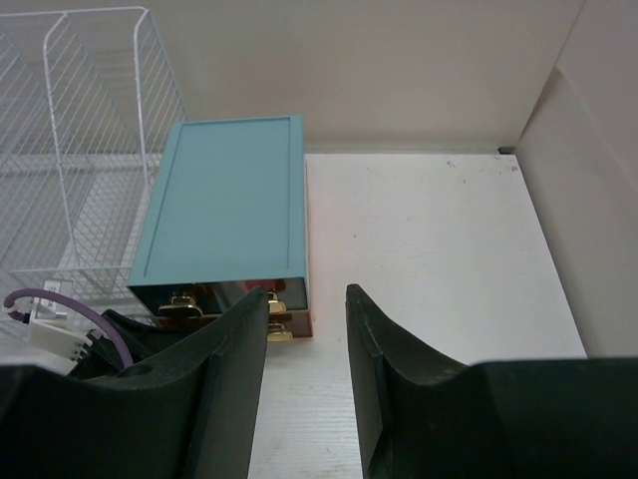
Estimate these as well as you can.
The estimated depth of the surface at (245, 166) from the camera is 436 mm.
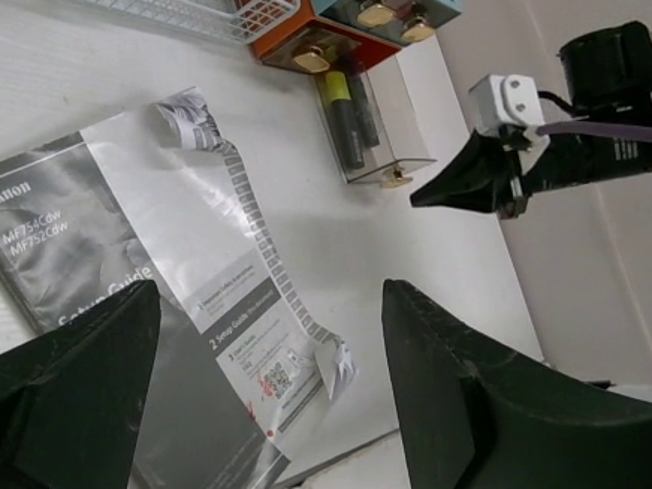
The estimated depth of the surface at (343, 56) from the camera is 585 mm.
